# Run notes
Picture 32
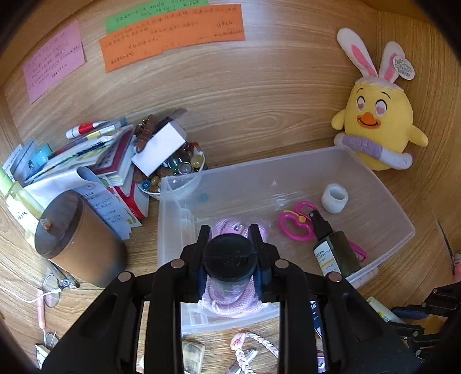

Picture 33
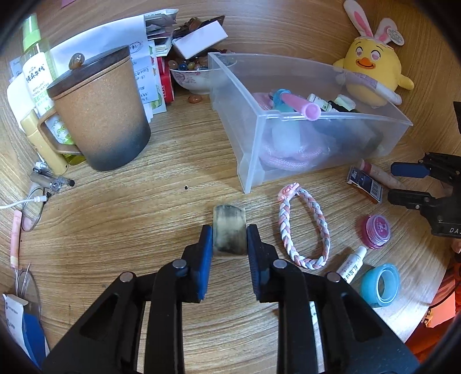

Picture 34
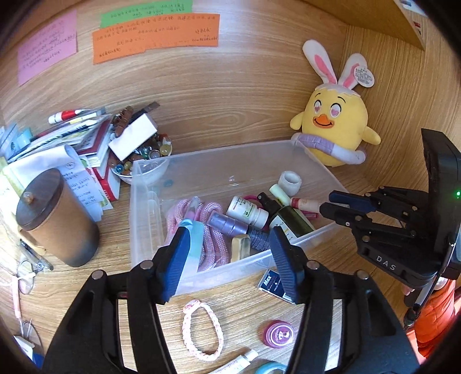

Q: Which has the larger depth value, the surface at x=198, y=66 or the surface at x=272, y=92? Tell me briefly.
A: My answer is the surface at x=272, y=92.
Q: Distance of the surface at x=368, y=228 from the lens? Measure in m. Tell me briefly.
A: 0.114 metres or so.
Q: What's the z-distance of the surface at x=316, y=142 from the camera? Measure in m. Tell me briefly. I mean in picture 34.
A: 0.292 metres, roughly.
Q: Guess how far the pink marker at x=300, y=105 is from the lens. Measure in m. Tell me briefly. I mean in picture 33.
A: Estimated at 0.078 metres.
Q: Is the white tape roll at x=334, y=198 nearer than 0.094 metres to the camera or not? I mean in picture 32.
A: No
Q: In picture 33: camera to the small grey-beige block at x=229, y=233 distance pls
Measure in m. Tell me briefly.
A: Its depth is about 0.119 metres.
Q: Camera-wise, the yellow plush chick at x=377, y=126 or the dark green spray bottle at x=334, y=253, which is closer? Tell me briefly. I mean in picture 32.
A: The dark green spray bottle, it seems.
